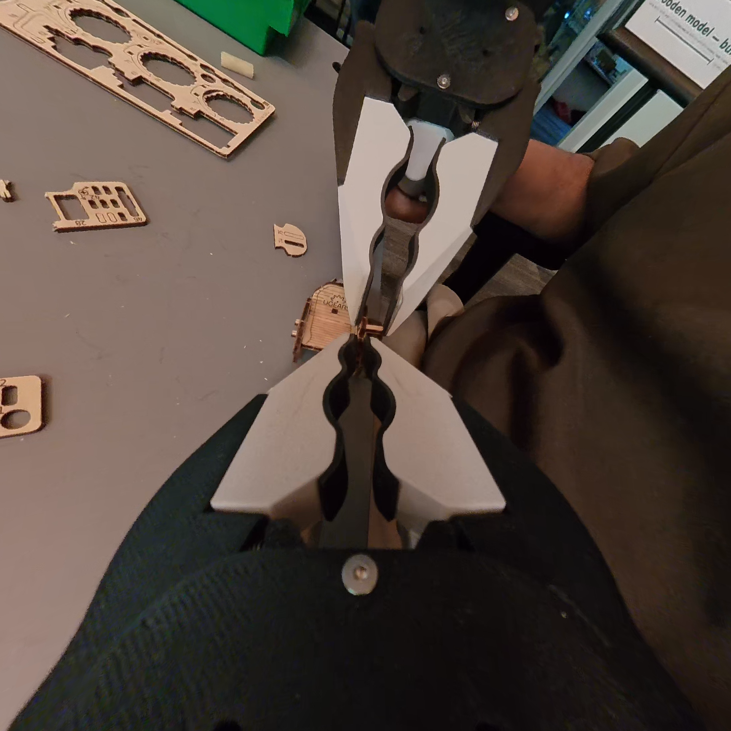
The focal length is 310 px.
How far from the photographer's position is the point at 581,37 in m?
2.571

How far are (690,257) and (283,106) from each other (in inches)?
12.72

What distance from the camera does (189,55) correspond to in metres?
0.236

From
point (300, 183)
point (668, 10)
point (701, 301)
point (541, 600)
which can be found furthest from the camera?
point (668, 10)

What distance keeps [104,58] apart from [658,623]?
431 mm

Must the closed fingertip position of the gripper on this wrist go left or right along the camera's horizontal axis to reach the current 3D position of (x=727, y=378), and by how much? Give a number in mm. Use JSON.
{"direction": "right", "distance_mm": 158}

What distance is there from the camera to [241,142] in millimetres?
220

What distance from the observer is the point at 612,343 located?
18.0 cm

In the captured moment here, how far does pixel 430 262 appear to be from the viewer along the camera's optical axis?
5.69 inches

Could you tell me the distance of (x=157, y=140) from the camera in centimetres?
19.3

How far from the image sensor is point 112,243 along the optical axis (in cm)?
15.3

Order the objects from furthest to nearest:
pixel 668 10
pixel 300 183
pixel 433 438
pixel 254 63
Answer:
pixel 668 10 > pixel 254 63 > pixel 300 183 > pixel 433 438

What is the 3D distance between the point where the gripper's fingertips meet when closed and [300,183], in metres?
0.163

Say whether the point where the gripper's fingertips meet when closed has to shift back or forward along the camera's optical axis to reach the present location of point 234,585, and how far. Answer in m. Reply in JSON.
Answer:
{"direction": "back", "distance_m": 0.104}

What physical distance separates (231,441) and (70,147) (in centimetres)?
20.2

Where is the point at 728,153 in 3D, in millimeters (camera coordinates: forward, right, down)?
(181, 214, -125)

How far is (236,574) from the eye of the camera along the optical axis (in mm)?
50

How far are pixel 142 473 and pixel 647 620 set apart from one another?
0.708 ft

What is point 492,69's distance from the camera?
137 millimetres

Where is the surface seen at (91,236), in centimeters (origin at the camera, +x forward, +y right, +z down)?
(15.0, -13.4, -6.3)

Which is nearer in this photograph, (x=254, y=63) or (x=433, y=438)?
(x=433, y=438)

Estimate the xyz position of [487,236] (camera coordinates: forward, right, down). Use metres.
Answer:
(0.369, 0.147, -0.155)

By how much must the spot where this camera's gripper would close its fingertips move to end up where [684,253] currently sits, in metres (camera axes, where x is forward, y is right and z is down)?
(0.018, 0.178, -0.048)

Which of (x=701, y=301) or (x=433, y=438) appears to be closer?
(x=433, y=438)

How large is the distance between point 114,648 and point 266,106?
33.0 cm

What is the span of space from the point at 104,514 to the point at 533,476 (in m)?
0.141

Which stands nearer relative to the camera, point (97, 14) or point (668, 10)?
point (97, 14)
